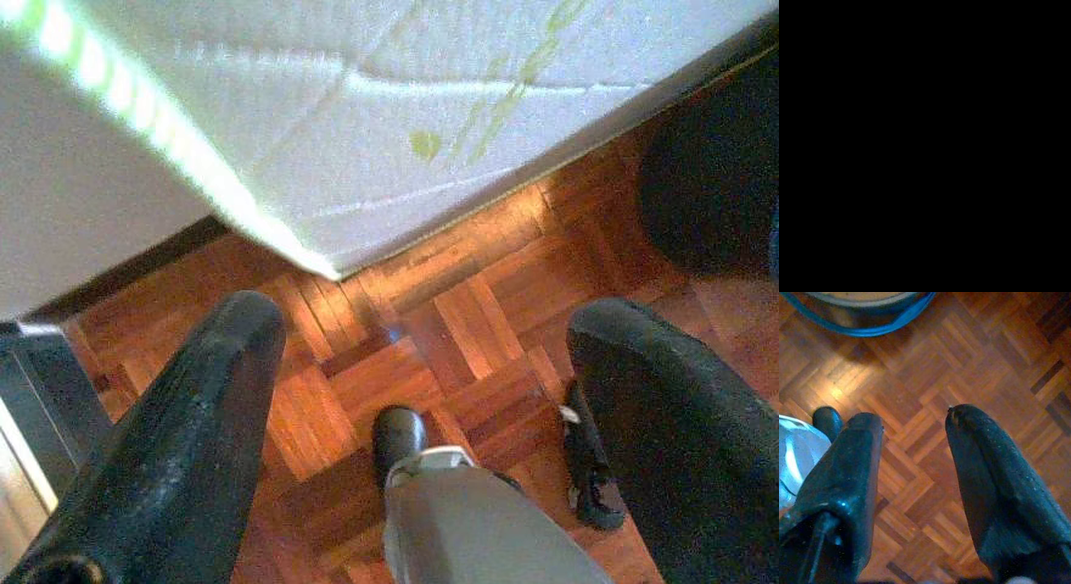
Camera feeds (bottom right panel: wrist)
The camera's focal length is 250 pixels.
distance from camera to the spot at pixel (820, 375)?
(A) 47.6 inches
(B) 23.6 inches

B

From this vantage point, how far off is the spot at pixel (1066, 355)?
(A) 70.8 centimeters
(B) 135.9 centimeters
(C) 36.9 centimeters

A

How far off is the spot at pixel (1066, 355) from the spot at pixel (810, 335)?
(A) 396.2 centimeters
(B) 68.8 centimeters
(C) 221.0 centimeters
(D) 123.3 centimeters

B

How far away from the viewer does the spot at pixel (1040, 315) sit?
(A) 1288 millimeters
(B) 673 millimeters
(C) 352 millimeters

B

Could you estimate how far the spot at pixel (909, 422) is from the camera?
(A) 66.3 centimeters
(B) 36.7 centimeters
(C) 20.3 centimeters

A

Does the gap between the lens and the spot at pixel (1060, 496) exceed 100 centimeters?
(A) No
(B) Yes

A

